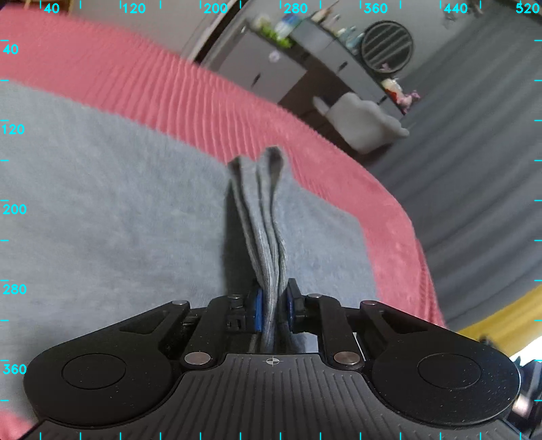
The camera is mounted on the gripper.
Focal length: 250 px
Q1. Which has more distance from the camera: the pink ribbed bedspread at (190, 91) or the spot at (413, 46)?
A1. the spot at (413, 46)

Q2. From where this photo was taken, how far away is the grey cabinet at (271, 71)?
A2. approximately 44.2 in

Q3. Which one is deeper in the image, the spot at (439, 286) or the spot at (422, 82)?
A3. the spot at (422, 82)

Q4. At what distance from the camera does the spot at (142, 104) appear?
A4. approximately 10.1 in

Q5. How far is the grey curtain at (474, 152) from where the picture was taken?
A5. approximately 39.4 in

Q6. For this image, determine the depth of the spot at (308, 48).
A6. approximately 42.9 in

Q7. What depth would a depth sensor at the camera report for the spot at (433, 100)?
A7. approximately 49.1 in

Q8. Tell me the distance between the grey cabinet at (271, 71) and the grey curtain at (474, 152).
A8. approximately 45.2 in

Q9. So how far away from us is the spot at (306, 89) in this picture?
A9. approximately 50.9 in

